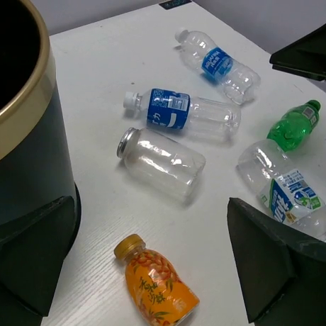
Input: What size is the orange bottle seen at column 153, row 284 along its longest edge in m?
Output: 0.116 meters.
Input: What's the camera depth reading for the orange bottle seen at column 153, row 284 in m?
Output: 0.315 meters.
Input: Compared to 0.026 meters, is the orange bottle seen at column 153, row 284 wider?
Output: Yes.
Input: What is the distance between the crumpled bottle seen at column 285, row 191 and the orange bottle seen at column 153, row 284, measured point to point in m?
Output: 0.241 meters.
